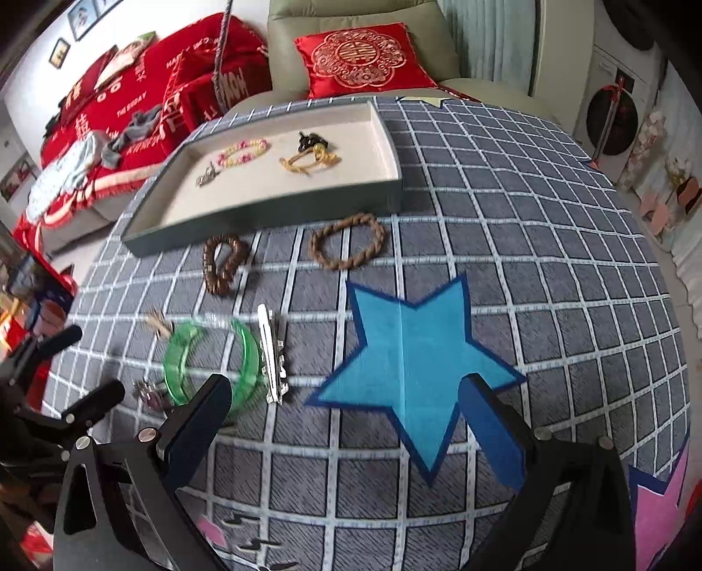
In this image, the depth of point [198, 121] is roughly 676 mm.
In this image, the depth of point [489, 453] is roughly 72 mm.
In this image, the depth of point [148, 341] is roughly 186 mm.
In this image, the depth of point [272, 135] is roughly 327 mm.
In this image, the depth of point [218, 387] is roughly 93 mm.
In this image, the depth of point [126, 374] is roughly 172 mm.
